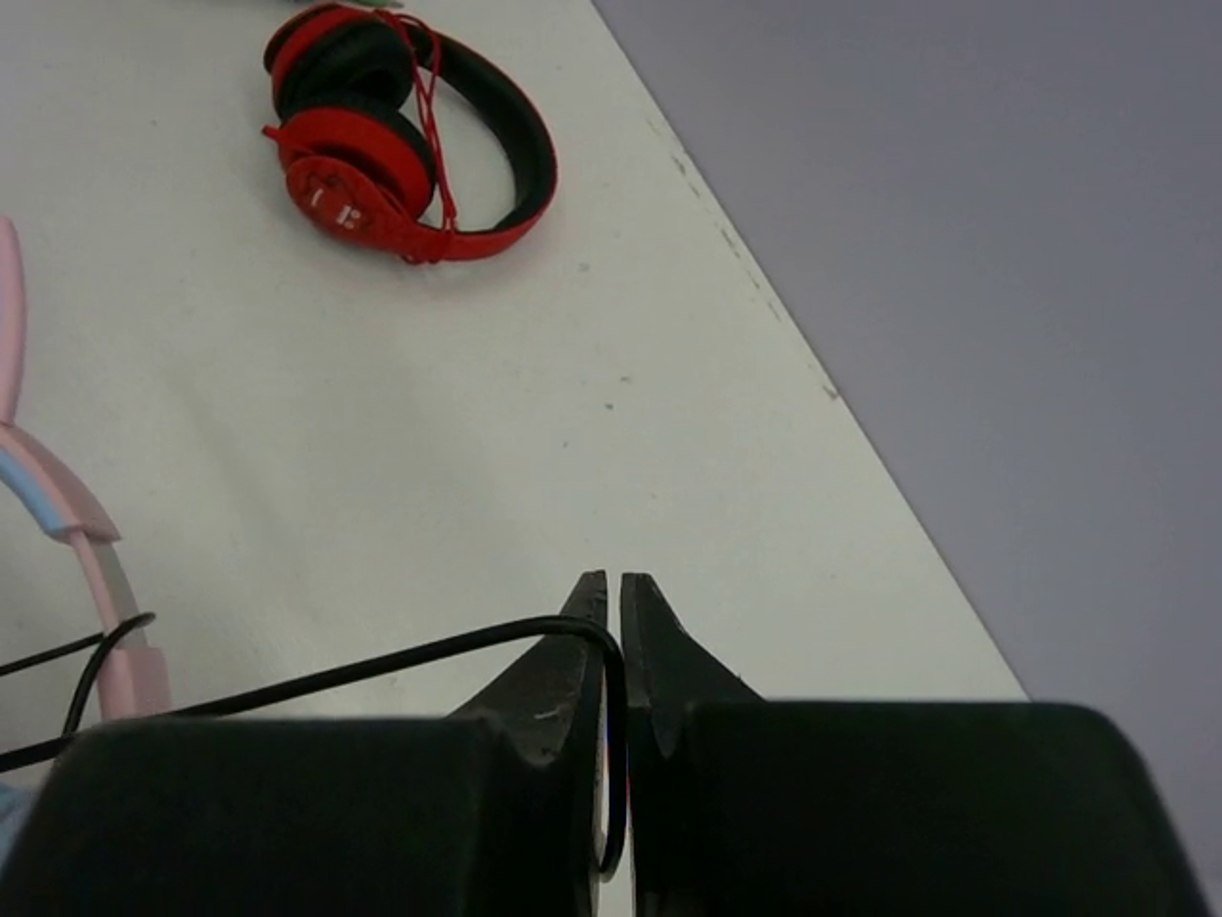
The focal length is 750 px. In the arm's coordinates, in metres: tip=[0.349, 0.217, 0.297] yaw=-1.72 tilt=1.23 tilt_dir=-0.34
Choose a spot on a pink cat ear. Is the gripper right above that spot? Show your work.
Pink cat ear: pixel (10, 381)
Spot straight below the gripper: (347, 675)
Error right in the image ≈ -0.119 m
Error up in the image ≈ 0.050 m
Image right, in the arm's axes = (cos(yaw), sin(yaw)) = (cos(-1.72), sin(-1.72)) = (-0.149, -0.989)
Image up, in the arm's axes = (-sin(yaw), cos(yaw)) = (0.989, -0.149)
Move = error right × image right + error up × image up = -0.119 × (-0.149, -0.989) + 0.050 × (0.989, -0.149) = (0.067, 0.110) m
New position = tip + move = (0.349, 0.217) + (0.067, 0.110) = (0.416, 0.327) m
Distance to move = √(0.067² + 0.110²) = 0.129 m
Lined up (within 0.02 m)? 0.129 ≥ 0.02, so no
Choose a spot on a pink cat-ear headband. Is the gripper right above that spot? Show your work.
Pink cat-ear headband: pixel (134, 682)
Spot straight below the gripper: (347, 675)
Error right in the image ≈ -0.083 m
Error up in the image ≈ -0.017 m
Image right, in the arm's axes = (cos(yaw), sin(yaw)) = (cos(-1.72), sin(-1.72)) = (-0.149, -0.989)
Image up, in the arm's axes = (-sin(yaw), cos(yaw)) = (0.989, -0.149)
Move = error right × image right + error up × image up = -0.083 × (-0.149, -0.989) + (-0.017) × (0.989, -0.149) = (-0.004, 0.085) m
New position = tip + move = (0.349, 0.217) + (-0.004, 0.085) = (0.345, 0.302) m
Distance to move = √((-0.004)² + 0.085²) = 0.085 m
Lined up (within 0.02 m)? 0.085 ≥ 0.02, so no
